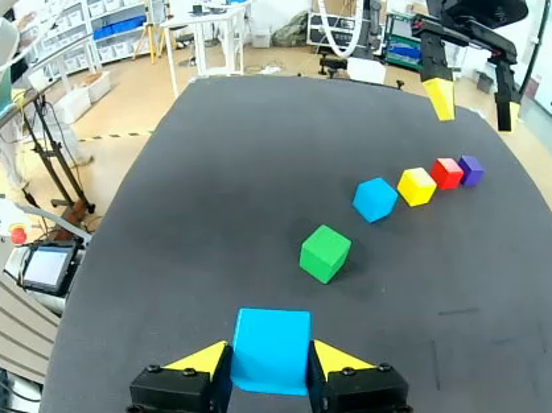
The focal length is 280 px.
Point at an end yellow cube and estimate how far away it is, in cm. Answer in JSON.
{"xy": [416, 186], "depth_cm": 27.3}
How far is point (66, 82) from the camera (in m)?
2.234
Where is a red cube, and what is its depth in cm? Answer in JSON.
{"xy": [445, 173], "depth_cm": 29.7}
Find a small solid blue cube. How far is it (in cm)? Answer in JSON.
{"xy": [272, 338], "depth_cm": 10.0}
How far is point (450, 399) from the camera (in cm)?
16.8
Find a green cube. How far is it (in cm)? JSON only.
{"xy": [325, 250], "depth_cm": 21.7}
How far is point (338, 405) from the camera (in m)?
0.063
